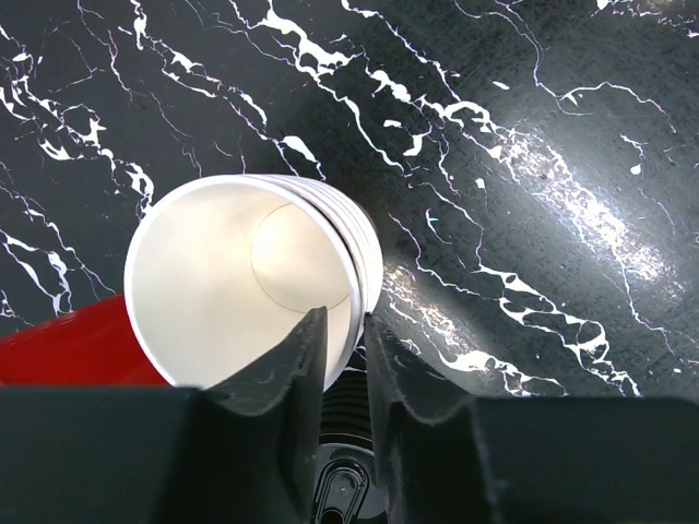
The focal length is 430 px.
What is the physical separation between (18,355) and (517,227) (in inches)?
11.75

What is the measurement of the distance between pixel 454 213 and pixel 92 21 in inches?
11.30

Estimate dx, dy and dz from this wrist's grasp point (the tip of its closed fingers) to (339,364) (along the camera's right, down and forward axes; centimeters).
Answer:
(-0.2, 1.7, 0.6)

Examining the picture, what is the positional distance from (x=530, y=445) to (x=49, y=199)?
39.9cm

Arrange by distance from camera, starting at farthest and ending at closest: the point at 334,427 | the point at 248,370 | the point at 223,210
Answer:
1. the point at 334,427
2. the point at 223,210
3. the point at 248,370

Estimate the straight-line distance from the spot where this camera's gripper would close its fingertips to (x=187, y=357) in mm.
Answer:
72

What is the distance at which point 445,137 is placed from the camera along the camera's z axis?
27.0cm

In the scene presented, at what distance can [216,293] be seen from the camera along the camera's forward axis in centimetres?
19.9

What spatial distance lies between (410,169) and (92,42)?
245 millimetres

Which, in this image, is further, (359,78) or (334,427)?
(359,78)

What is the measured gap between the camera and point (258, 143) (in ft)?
0.963

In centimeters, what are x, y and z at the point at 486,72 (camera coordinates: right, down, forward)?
(8.3, -11.8, 25.8)

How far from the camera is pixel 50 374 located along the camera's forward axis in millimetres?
225

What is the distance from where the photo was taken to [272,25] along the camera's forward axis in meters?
0.276

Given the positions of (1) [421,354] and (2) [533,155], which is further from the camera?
(1) [421,354]

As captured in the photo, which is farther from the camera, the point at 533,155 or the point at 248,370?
the point at 533,155

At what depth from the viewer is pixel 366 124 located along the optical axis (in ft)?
0.911

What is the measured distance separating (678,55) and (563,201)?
98mm

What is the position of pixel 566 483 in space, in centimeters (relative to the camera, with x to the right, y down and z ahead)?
(1.5, 1.5, 3.0)

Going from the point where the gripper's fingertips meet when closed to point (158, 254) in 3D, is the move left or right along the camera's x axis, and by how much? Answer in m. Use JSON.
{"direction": "left", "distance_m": 0.073}

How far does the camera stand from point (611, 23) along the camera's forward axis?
0.791 feet

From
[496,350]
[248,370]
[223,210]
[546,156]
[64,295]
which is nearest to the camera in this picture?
[248,370]

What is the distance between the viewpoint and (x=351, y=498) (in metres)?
0.249

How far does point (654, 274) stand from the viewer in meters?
0.264

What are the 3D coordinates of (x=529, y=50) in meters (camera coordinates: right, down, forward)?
(0.106, -0.128, 0.252)

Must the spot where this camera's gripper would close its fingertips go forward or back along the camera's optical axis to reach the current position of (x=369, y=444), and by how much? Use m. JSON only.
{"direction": "forward", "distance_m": 0.080}

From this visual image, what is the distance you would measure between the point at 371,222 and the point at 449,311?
0.272 ft
